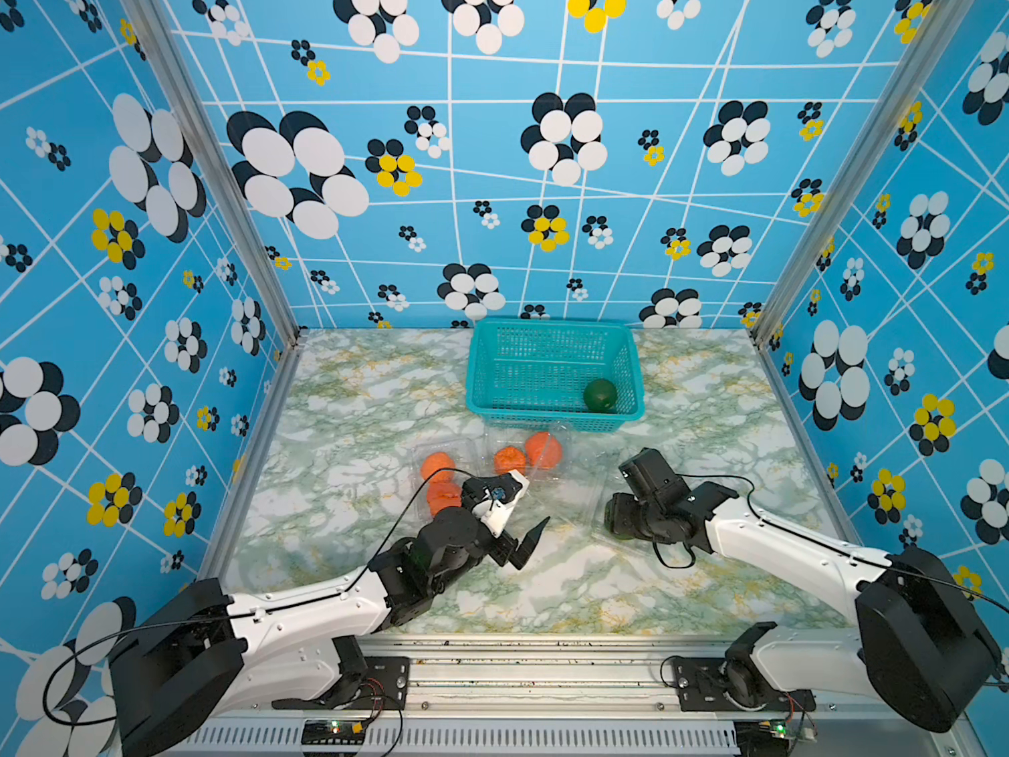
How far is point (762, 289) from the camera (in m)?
1.17
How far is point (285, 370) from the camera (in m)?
1.21
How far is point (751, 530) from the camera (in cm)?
55.6
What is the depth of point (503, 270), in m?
1.14
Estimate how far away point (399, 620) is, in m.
0.60
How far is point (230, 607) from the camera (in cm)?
46.3
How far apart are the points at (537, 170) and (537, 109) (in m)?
0.11
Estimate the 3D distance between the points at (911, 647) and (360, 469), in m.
0.85
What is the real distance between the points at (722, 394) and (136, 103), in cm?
120.6
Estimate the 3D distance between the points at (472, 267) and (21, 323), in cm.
77.5
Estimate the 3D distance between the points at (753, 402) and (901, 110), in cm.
58.3
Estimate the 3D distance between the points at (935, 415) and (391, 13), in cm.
106.1
